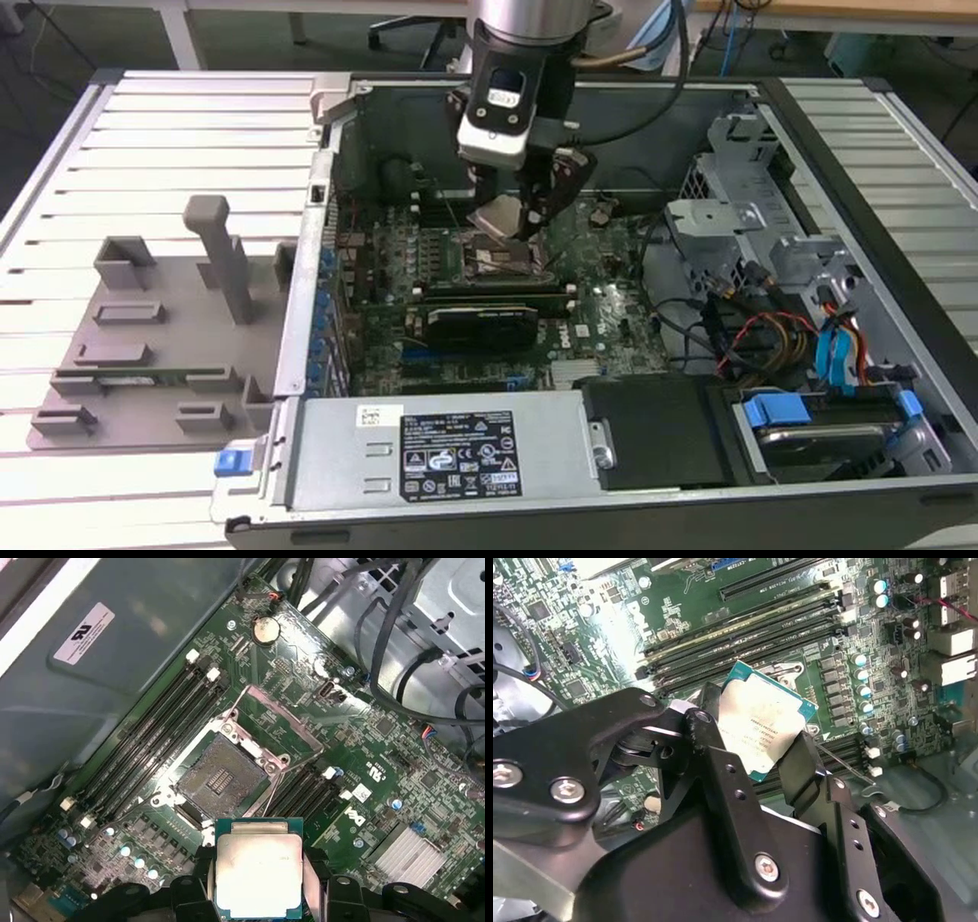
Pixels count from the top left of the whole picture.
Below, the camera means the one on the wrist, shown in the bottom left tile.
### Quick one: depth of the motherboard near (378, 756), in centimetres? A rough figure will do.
Approximately 25 cm.

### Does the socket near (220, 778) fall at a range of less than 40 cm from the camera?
yes

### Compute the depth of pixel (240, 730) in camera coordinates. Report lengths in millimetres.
232 mm or so.

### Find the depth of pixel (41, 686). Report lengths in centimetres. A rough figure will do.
Looks like 13 cm.

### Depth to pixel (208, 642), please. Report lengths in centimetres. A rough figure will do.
24 cm, roughly.

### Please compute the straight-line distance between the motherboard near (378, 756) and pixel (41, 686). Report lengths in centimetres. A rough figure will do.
Straight line: 23 cm.

